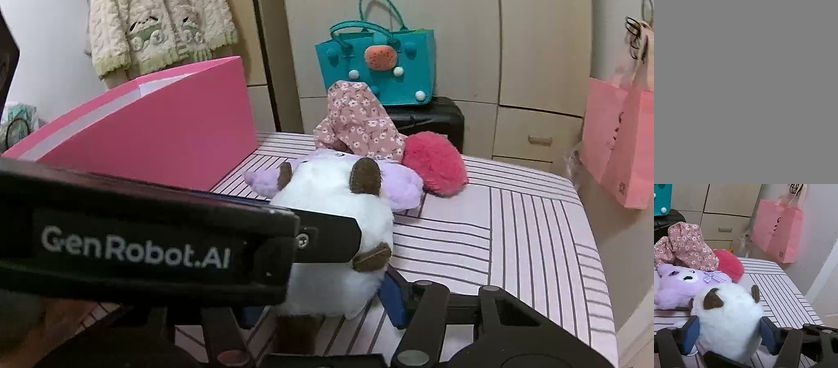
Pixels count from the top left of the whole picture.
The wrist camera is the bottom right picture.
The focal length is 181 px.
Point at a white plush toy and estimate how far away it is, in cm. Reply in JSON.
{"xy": [728, 320], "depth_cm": 14.1}
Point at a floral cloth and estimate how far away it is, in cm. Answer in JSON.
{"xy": [687, 245], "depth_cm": 22.4}
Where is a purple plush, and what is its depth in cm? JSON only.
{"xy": [680, 286], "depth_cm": 19.0}
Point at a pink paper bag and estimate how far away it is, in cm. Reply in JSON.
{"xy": [779, 230], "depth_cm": 80.7}
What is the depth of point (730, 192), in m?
0.974
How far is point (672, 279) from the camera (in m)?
0.197
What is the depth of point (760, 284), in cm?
30.4
